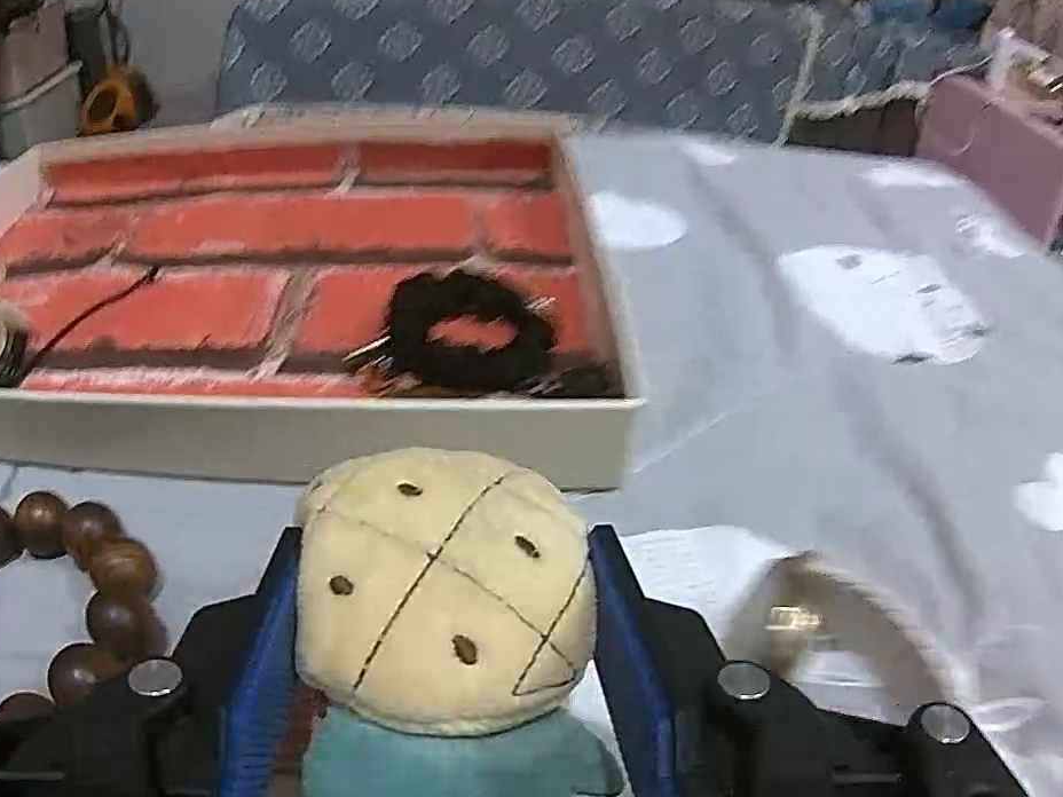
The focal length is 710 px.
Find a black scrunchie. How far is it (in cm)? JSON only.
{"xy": [425, 301], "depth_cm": 26.3}
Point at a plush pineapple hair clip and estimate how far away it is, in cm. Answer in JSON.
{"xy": [443, 612], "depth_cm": 10.5}
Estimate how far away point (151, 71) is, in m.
3.165
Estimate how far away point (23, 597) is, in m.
0.176
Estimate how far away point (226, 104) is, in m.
1.368
